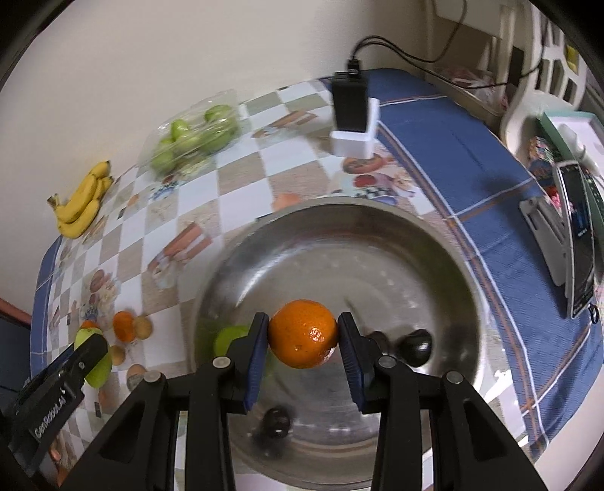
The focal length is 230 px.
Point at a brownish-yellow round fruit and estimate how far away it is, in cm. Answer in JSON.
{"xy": [143, 328], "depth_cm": 20.2}
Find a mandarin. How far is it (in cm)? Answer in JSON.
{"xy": [302, 331], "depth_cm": 10.5}
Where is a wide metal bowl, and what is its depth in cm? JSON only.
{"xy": [368, 258], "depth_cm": 19.8}
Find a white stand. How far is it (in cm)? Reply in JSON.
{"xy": [347, 144], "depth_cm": 24.1}
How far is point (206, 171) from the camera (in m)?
0.305
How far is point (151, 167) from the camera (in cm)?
31.0
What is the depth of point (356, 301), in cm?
18.8
